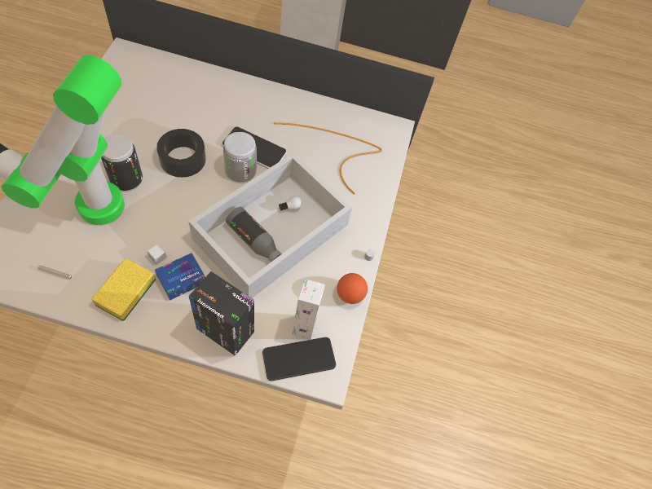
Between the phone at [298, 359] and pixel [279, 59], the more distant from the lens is pixel [279, 59].
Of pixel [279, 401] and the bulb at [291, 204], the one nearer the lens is the bulb at [291, 204].
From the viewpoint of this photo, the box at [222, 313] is 101 centimetres away.
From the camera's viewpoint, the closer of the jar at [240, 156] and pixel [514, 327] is the jar at [240, 156].
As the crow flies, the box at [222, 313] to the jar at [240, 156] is 42 centimetres.
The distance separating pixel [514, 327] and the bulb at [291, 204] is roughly 112 centimetres.
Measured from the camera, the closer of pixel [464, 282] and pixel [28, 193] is pixel [28, 193].
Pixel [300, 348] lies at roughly 116 centimetres from the camera.
